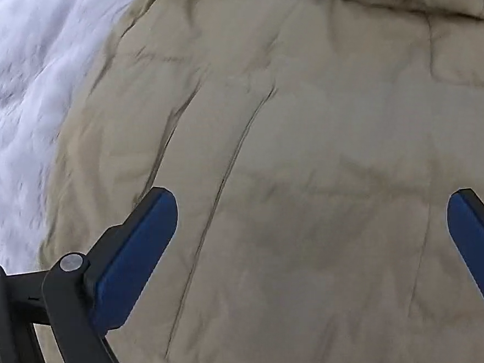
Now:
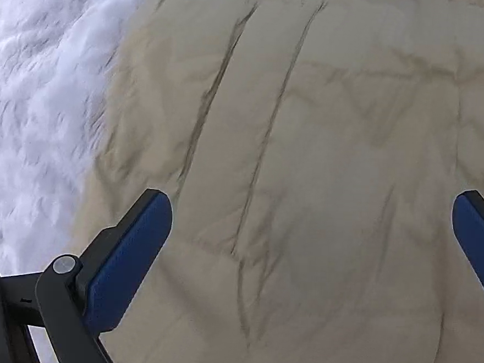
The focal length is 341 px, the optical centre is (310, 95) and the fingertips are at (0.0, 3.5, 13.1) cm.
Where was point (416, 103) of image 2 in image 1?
[372, 223]
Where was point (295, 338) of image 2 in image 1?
out of view
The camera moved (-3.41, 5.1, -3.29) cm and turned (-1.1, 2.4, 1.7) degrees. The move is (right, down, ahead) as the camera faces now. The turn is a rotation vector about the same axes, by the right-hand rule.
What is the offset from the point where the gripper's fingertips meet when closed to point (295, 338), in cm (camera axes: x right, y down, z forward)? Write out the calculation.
In image 1: out of view, so can't triangulate
Depth ≈ 13.6 cm
Right of the camera ≈ -0.7 cm
Down from the camera ≈ 12.0 cm
Offset = (right, down, depth) - fingertips = (-0.7, 12.0, 13.6) - (0.0, 3.5, 13.1) = (-0.7, 8.5, 0.5) cm
Would the fingertips close on that exact spot? no
